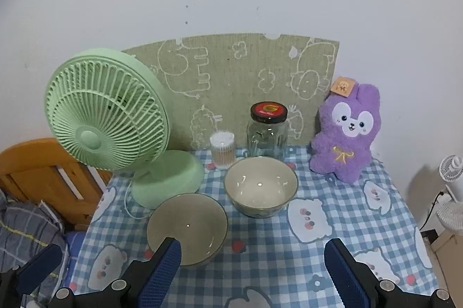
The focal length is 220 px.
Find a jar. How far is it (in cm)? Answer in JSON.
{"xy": [268, 129], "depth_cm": 39.3}
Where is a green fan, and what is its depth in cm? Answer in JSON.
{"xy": [106, 113], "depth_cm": 20.1}
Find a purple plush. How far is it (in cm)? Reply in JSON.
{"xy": [350, 121], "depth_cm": 38.7}
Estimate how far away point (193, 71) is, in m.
0.387
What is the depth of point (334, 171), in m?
0.457
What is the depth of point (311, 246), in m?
0.351
